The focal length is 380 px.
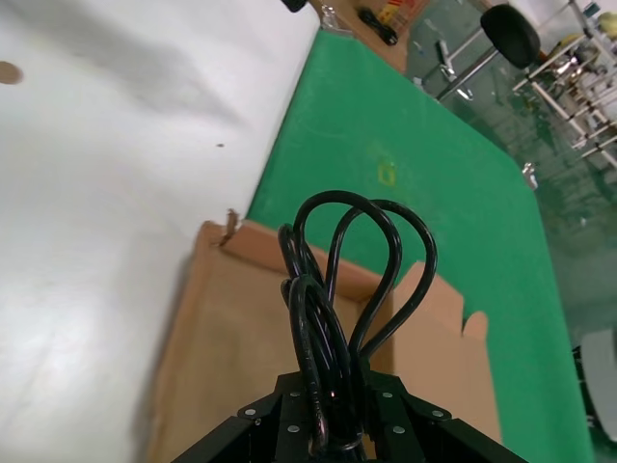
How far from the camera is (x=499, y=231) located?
0.689 metres

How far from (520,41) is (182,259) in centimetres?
215.1

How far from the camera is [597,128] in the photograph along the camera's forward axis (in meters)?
4.048

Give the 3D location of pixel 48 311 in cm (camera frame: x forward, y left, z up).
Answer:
(27.9, 19.6, -5.8)

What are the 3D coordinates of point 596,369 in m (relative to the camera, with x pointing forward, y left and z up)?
(1.806, -1.382, -0.659)

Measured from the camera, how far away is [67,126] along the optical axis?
1.151 ft

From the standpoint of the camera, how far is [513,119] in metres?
3.555

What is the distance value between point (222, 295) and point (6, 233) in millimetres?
174

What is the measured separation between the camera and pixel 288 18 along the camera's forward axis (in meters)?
0.633

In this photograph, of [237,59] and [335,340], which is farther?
[237,59]

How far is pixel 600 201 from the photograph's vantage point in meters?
3.721

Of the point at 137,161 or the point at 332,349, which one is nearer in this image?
the point at 332,349

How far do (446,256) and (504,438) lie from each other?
0.249 m

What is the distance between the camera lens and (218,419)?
0.301 m

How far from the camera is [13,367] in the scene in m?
0.255

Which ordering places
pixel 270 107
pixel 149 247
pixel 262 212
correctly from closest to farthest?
pixel 149 247 → pixel 262 212 → pixel 270 107

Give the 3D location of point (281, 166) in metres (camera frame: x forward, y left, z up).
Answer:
(0.464, 0.035, 0.082)

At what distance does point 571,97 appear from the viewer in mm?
4050

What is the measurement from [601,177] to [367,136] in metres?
4.654

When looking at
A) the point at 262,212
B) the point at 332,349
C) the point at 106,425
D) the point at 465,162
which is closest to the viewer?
the point at 332,349

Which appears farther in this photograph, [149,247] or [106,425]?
[149,247]

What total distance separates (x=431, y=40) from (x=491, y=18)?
1.401 metres

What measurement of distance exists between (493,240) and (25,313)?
65.9 centimetres
